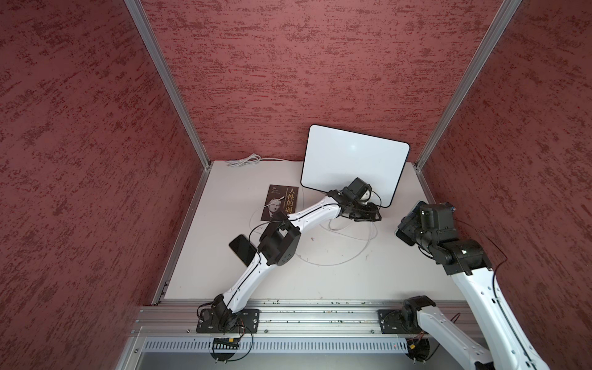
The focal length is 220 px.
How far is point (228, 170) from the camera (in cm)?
120.0
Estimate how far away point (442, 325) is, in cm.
57.0
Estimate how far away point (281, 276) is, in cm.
84.6
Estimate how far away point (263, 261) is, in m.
0.615
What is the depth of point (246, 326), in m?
0.736
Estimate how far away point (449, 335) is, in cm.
54.1
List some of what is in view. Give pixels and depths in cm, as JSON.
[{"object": "perforated white vent strip", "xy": [193, 344], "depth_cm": 71.1}, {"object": "bundled white cable", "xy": [252, 159], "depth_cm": 122.4}]
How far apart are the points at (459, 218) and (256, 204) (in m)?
0.898
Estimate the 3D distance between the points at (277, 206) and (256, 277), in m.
0.440
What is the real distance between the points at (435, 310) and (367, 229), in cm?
40.2
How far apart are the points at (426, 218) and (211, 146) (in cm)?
105.6
